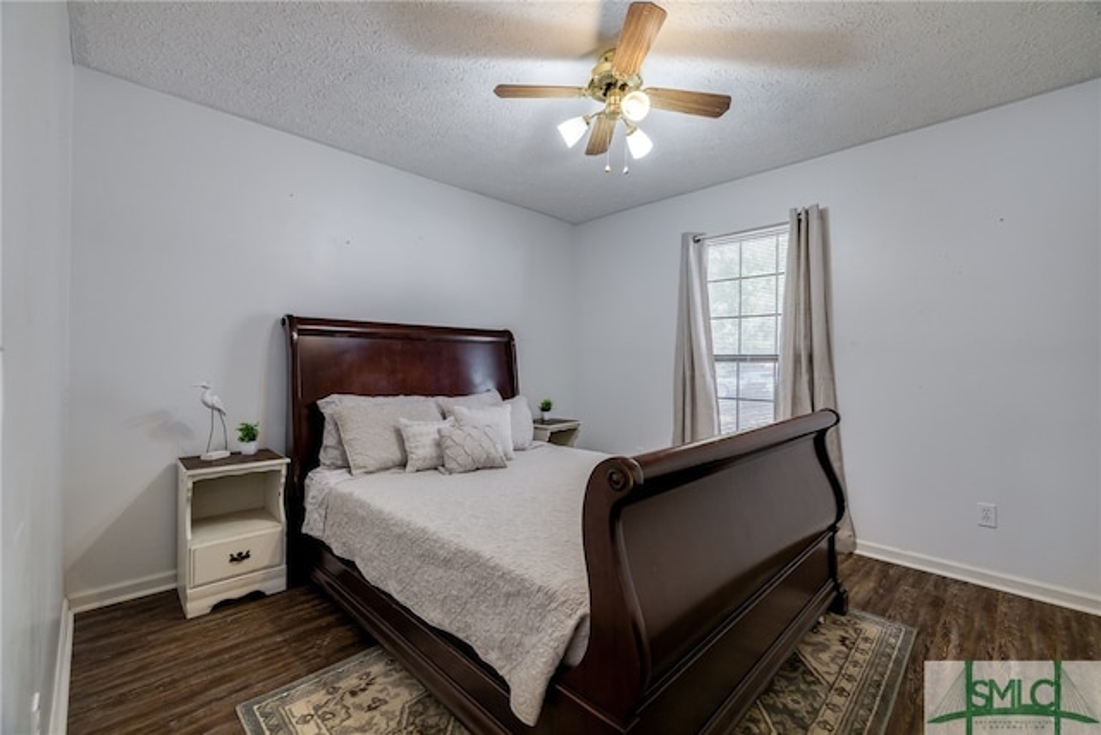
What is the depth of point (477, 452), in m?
2.669
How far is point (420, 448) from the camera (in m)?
2.666
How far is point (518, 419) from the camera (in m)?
3.338
